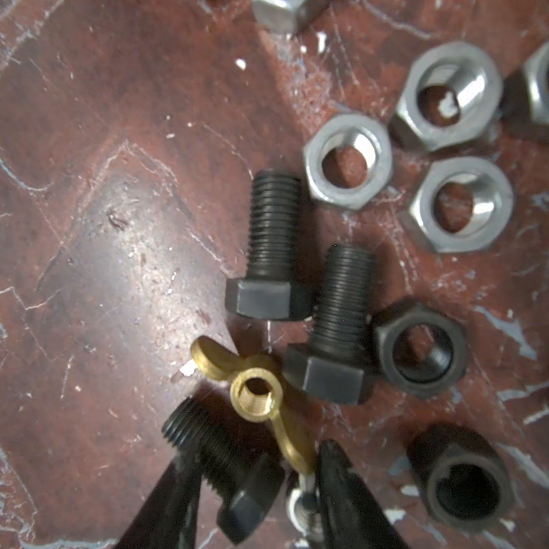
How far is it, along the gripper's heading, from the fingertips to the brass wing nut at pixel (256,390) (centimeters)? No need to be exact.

The brass wing nut at pixel (256,390): 2 cm.

